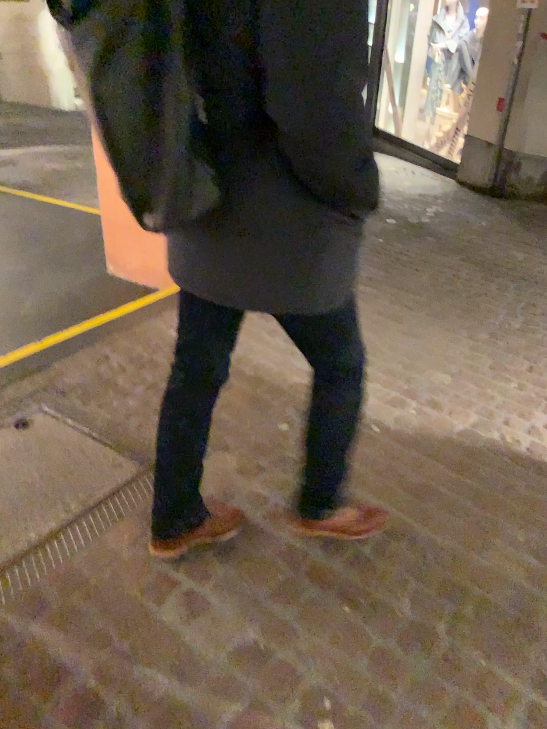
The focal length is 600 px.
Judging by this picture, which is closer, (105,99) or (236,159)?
(105,99)

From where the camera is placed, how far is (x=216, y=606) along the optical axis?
1.52 m

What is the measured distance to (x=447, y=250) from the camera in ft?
14.3

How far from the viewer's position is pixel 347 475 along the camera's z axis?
202cm

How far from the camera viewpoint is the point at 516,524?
6.19ft

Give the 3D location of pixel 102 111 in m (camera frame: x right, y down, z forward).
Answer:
(-0.28, -0.40, 0.99)

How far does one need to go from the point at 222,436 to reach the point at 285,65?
1497 millimetres

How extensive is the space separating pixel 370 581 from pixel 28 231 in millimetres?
3728

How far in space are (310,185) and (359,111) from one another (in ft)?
0.48

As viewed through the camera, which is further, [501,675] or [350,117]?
[501,675]

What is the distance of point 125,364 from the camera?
2543 mm

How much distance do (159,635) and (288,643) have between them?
306mm

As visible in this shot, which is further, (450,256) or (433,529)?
(450,256)

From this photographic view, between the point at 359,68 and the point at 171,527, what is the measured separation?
1.20m

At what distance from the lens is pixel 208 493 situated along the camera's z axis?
188 centimetres

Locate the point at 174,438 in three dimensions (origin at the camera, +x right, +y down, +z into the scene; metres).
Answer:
(-0.25, 0.21, 1.52)

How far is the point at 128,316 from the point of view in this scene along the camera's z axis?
292 centimetres

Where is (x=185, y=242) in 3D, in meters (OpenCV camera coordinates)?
(-0.16, -0.21, 1.13)

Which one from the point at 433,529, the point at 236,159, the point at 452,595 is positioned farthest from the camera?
the point at 433,529

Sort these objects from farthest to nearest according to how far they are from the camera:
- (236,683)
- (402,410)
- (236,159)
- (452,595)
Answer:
(402,410) → (452,595) → (236,683) → (236,159)

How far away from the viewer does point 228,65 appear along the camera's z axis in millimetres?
982

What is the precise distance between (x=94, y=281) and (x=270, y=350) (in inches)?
61.6

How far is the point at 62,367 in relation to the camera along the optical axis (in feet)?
8.20
